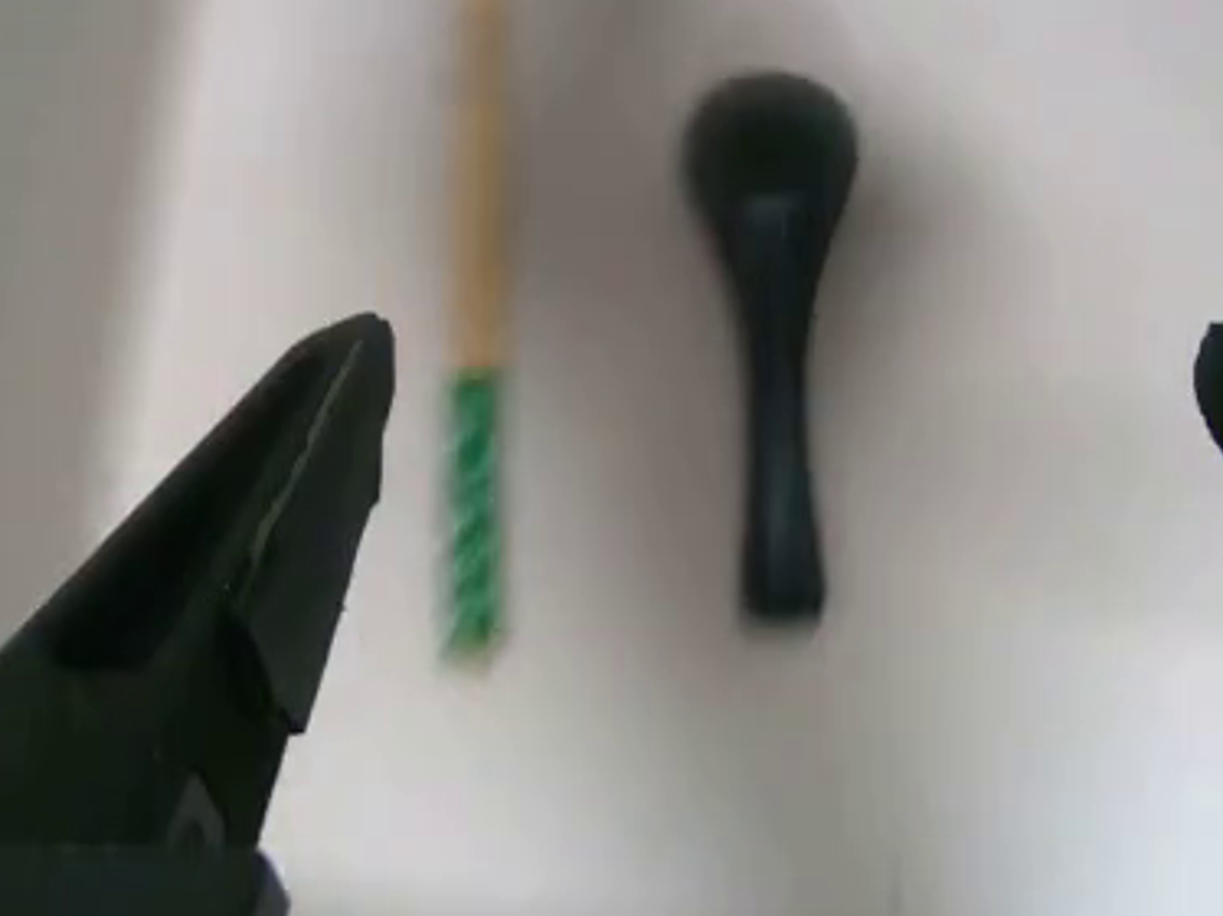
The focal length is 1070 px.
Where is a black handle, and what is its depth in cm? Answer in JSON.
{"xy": [770, 139], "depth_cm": 28.1}
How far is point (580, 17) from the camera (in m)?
0.301
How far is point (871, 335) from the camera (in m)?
0.284
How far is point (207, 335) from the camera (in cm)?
28.4
